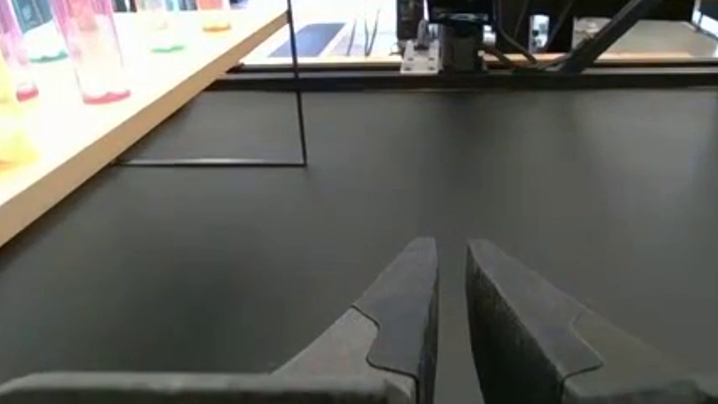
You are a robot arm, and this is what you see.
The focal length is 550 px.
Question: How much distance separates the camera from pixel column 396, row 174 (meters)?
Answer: Pixel column 396, row 174 sits about 0.507 meters away.

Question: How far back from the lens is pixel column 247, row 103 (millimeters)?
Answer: 711 millimeters or so.

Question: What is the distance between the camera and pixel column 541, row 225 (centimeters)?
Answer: It's 41.9 centimeters away.

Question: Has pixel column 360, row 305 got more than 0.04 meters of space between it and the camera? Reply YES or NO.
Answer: YES

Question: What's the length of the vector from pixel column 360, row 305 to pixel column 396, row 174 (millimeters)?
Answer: Roughly 434 millimeters.

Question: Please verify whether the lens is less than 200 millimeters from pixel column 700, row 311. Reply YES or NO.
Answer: NO

